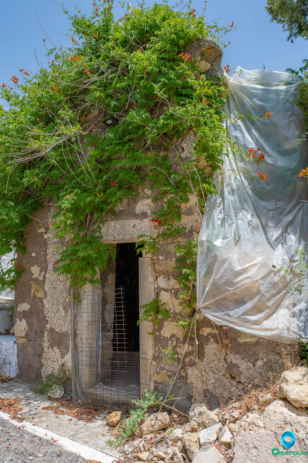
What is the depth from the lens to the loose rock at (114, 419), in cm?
354.1
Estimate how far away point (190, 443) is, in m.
2.717
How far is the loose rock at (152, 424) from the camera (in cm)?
322.1
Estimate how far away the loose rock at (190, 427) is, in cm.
292.8
